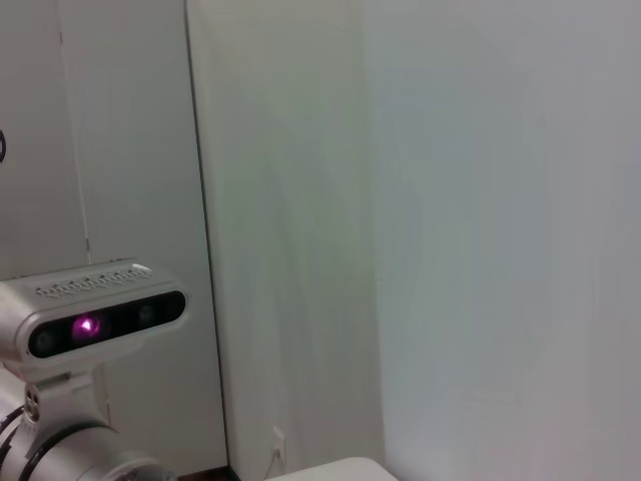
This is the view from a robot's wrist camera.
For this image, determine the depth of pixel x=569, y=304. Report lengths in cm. 49.5 centimetres or so.
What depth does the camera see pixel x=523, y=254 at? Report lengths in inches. About 21.0 inches.
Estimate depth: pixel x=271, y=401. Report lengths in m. That's 1.763 metres.
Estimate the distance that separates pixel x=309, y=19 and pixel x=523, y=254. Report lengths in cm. Estimated: 89.8 centimetres.
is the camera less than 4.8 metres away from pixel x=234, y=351 yep
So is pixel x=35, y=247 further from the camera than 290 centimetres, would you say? nope
